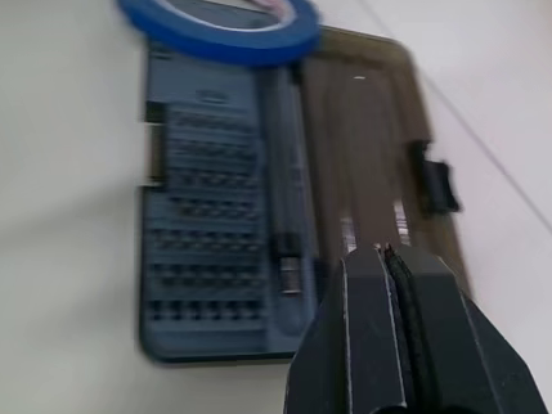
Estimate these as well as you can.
So how far away from us is the surface at column 393, row 337 in this picture?
About 6.3 centimetres.
In three-dimensional space, how far apart are the surface at column 254, row 283 and the surface at column 207, row 266?
About 2.1 centimetres.
How far from the camera would you say the bit tray at column 215, row 237 is?
About 22.8 centimetres.
Give me the depth of the surface at column 207, row 266.
About 22.1 centimetres.
Measure the straight-line distance from the bit tray at column 215, row 237 to the surface at column 263, row 255.
About 2.3 centimetres.
What's the distance to the surface at column 254, row 283 from the camera position?
About 22.3 centimetres.
